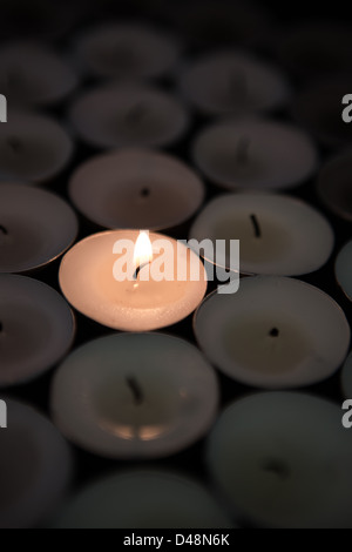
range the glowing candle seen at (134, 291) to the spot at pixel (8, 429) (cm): 4.9
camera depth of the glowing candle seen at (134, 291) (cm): 22.8
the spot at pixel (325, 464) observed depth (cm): 20.2
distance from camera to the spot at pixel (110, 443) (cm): 20.0
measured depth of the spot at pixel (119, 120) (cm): 28.7
